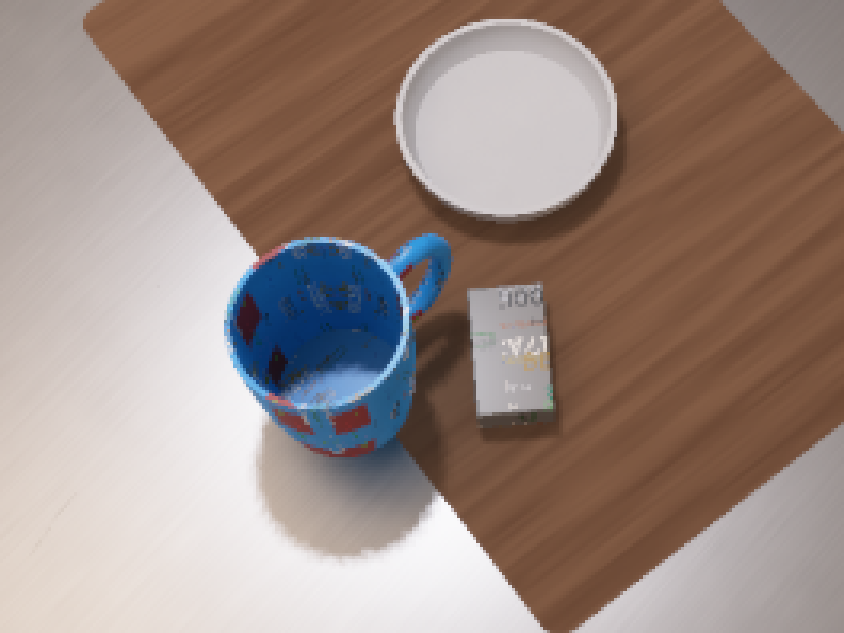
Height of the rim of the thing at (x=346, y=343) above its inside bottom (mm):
84
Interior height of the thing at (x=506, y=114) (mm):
17
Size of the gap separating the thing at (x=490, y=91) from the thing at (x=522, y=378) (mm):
33
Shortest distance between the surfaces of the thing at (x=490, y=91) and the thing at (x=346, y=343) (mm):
36
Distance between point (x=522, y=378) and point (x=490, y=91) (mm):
155
